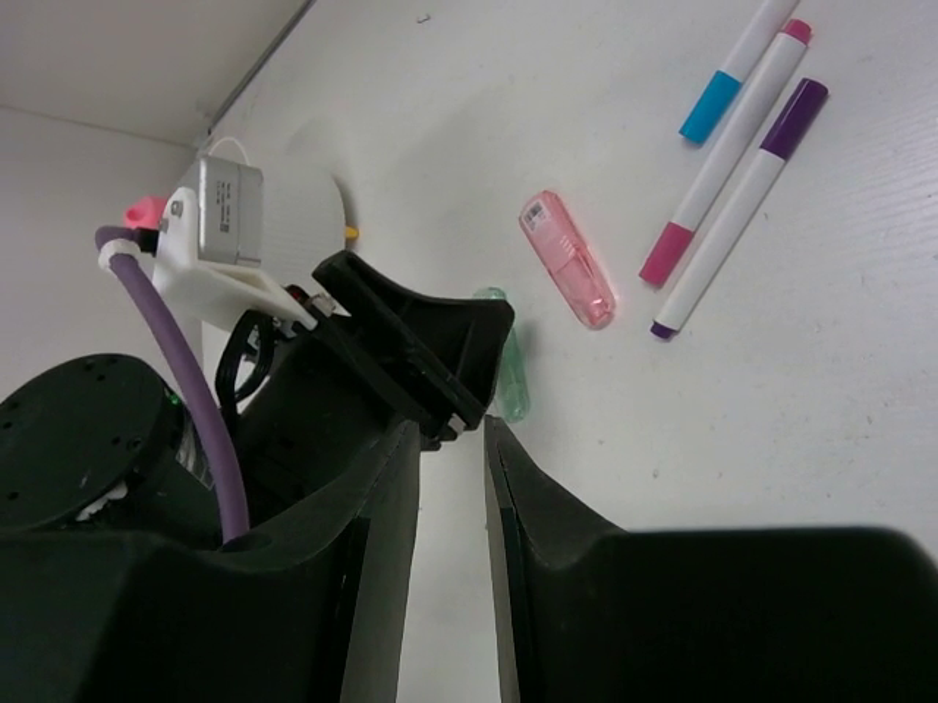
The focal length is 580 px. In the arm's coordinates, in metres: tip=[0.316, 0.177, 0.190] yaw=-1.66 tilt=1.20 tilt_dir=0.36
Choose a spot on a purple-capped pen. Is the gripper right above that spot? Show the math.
Purple-capped pen: at (809, 95)
Spot straight below the gripper: (737, 424)
Error right in the picture: about 0.044 m
Error up in the picture: about 0.131 m
Picture right, in the arm's axes = (cos(yaw), sin(yaw)) = (cos(-1.66), sin(-1.66)) = (-0.089, -0.996)
Picture up, in the arm's axes = (-sin(yaw), cos(yaw)) = (0.996, -0.089)
Move = error right * picture right + error up * picture up = 0.044 * (-0.089, -0.996) + 0.131 * (0.996, -0.089) = (0.127, -0.055) m
New position = tip + move = (0.316, 0.177) + (0.127, -0.055) = (0.443, 0.122) m
Length of the move = sqrt(0.127^2 + (-0.055)^2) = 0.138 m
Lined up (within 0.02 m)? 0.138 >= 0.02, so no
